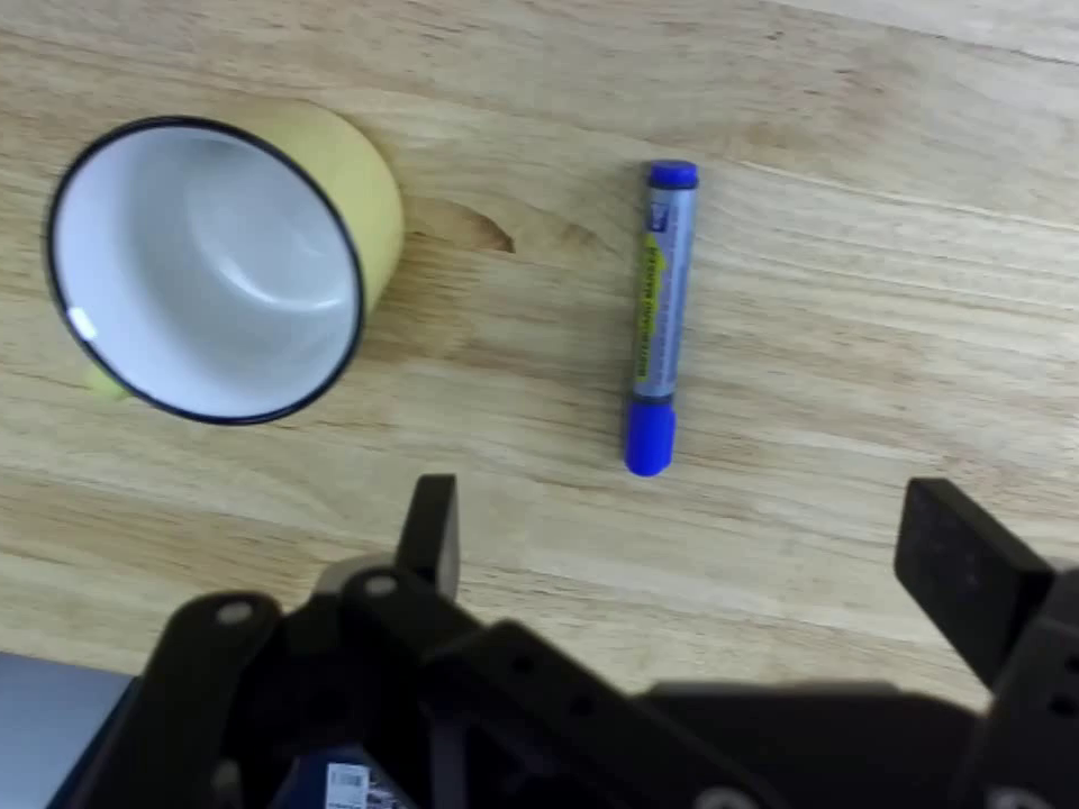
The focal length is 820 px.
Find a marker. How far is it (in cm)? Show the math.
Position in the image: (661, 315)
Edge pixels: (646, 477), (674, 161)
Apparent size = √((674 − 646)² + (477 − 161)²) = 317 px
Actual size ≈ 12.9 cm
Depth = focal length × actual size / apparent size = 820 × 12.9 / 317 = 33.4 cm
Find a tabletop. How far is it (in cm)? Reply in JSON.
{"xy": [1021, 338], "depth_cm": 32.3}
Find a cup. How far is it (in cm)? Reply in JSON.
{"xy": [203, 269], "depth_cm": 32.1}
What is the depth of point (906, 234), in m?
0.309
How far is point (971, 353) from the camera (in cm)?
32.8
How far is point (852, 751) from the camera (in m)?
0.087
